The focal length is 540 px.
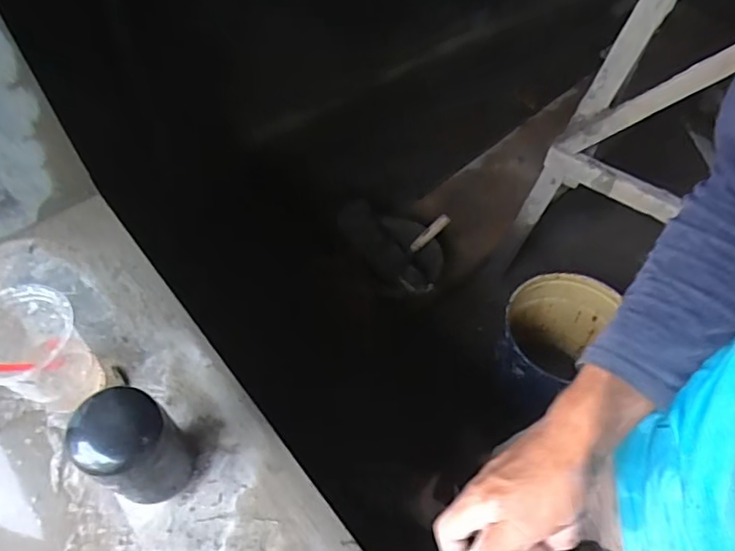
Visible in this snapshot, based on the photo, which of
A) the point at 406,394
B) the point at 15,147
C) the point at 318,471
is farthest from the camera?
the point at 406,394

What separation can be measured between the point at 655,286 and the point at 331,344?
1155 millimetres

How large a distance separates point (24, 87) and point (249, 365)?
0.99m

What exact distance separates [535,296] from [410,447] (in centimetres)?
51.5

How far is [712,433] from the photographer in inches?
14.58

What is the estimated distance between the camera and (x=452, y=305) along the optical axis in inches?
60.47

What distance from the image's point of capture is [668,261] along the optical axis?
40.4 centimetres

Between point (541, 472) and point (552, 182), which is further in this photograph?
point (552, 182)

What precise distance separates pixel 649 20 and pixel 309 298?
0.99m

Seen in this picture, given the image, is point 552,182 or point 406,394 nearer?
point 552,182

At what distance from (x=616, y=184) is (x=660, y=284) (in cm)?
93.3

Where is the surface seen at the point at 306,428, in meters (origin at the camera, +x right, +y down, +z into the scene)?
(-0.160, 0.403, 1.426)

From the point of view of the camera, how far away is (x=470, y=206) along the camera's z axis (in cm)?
176.7

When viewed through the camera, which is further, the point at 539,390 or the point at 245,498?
the point at 539,390

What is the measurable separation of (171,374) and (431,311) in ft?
3.47

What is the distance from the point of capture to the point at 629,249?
171.3cm

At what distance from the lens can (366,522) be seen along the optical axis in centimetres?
131.9

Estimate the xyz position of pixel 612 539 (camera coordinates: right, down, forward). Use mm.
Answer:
(239, 258, 526)

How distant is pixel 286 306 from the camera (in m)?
1.46

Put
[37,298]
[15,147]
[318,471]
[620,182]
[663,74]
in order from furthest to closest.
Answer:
[663,74] → [318,471] → [620,182] → [15,147] → [37,298]

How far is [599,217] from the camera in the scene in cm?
167.8

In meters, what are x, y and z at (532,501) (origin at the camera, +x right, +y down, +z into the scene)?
(0.111, 0.152, 0.365)

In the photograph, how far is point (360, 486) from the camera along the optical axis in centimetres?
137.5
